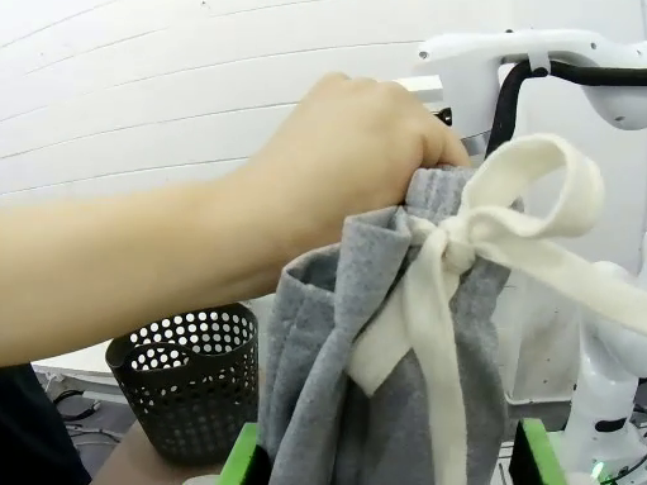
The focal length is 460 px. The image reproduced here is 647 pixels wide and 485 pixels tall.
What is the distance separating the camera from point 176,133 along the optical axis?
1830 mm

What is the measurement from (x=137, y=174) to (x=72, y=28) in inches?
31.17

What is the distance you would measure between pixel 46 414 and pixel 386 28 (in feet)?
5.44

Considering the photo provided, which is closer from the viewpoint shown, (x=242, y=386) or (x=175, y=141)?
(x=242, y=386)

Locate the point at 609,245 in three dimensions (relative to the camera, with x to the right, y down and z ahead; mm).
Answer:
(1193, -4, 1655)

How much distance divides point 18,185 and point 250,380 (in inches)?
80.31

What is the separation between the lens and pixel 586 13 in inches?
57.29

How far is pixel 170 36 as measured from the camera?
1.73m

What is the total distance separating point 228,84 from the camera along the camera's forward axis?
1.76 meters

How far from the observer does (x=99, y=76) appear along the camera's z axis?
1.80 metres

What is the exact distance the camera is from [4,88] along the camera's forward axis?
6.065ft

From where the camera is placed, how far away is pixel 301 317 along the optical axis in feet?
0.39

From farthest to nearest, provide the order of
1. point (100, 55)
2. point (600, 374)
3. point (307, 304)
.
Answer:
point (100, 55)
point (600, 374)
point (307, 304)

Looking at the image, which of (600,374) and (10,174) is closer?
(600,374)

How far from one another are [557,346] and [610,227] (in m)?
0.59

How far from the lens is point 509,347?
1.89 m

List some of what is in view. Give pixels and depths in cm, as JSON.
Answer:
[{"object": "white drawstring", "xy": [481, 229], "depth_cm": 12.0}]

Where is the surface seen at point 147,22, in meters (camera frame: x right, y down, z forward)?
(-0.749, -0.958, 1.719)
